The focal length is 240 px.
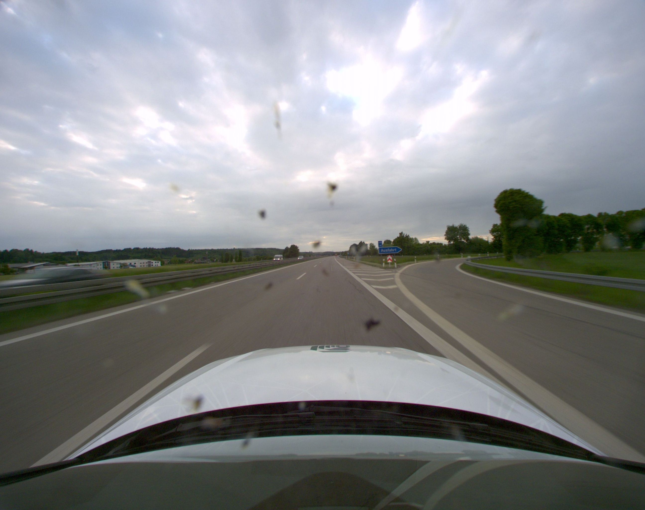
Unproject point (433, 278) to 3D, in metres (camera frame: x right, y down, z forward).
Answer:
(6.32, 1.49, 14.38)

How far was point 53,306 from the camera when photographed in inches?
261

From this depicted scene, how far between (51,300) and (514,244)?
151 feet

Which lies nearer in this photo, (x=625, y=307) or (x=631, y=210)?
(x=625, y=307)

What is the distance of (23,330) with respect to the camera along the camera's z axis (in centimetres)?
535

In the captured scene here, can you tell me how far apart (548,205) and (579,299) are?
114 ft

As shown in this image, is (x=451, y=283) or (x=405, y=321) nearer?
(x=405, y=321)

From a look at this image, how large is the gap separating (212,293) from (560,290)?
1363cm

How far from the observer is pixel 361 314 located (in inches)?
241

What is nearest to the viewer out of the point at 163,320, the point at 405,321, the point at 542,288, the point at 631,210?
the point at 405,321

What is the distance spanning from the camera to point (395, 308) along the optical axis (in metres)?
6.73

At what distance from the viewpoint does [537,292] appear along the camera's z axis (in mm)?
9187

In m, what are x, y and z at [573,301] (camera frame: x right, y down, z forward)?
(7.53, 1.44, 7.38)

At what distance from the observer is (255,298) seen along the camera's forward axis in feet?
28.4

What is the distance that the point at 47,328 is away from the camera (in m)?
5.43

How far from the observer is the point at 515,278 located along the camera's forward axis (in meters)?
12.9

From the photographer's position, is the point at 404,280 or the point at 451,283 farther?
the point at 404,280

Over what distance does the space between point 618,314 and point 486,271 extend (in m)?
11.8

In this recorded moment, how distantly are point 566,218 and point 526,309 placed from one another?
6909cm

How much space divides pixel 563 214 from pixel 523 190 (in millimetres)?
37785

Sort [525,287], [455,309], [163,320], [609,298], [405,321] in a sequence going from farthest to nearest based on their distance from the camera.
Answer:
[525,287] > [609,298] > [455,309] > [163,320] > [405,321]

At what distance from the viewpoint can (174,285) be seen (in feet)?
39.6

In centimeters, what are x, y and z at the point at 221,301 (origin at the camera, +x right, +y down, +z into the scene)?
(-365, 162, 831)
